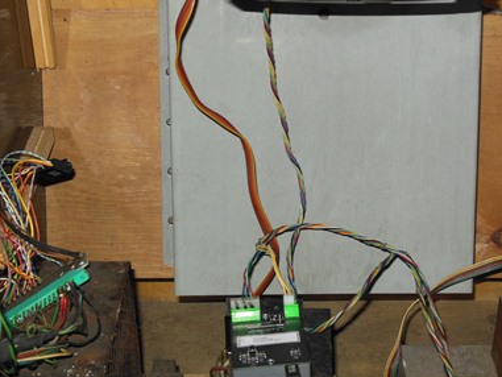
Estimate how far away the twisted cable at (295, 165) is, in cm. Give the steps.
Edges: (268, 7), (296, 293)
Real span ~ 22.2 cm
Apparent span = sqrt((296 - 268)**2 + (293 - 7)**2) = 287 px
Focal length ~ 850 px
Depth = focal length * real span / apparent span = 850 * 22.2 / 287 = 65.7 cm
